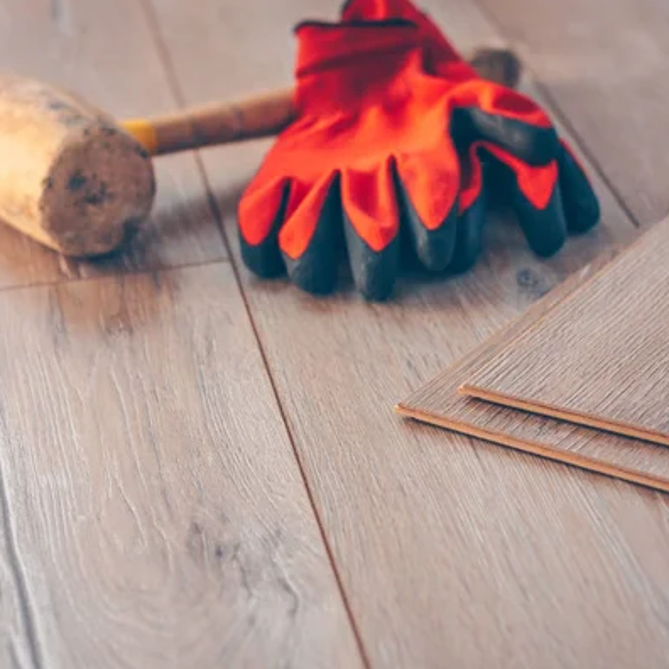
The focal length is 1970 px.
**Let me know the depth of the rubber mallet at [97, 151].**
101.6 centimeters, roughly.

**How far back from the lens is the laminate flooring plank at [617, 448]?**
Its depth is about 90.4 centimeters.

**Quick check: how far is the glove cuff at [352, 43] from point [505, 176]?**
I'd say 12.6 centimeters.

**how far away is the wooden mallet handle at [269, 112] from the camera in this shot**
I'd estimate 110.3 centimeters.

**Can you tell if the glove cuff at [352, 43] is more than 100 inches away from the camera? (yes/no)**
no

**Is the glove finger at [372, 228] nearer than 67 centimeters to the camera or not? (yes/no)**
no

